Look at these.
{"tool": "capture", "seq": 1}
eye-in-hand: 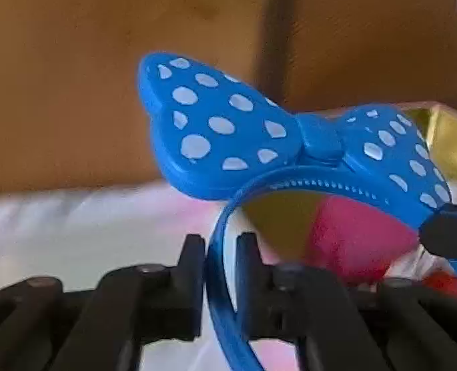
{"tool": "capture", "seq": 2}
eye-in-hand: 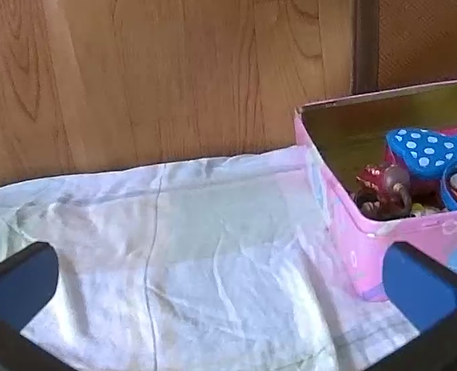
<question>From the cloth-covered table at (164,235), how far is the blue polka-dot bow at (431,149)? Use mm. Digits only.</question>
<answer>276</answer>
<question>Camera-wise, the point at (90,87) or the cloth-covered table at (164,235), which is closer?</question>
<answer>cloth-covered table at (164,235)</answer>
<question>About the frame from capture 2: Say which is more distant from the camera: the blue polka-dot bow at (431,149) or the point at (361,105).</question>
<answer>point at (361,105)</answer>
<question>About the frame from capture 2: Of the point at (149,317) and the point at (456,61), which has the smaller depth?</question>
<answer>point at (149,317)</answer>
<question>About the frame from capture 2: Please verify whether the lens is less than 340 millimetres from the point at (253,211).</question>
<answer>no</answer>
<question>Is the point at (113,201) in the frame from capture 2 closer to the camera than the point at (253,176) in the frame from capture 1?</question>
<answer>no</answer>
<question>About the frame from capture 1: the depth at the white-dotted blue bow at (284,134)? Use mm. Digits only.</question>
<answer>191</answer>
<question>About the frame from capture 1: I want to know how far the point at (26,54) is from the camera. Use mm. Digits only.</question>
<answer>409</answer>
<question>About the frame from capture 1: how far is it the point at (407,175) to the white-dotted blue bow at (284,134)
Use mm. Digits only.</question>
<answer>61</answer>
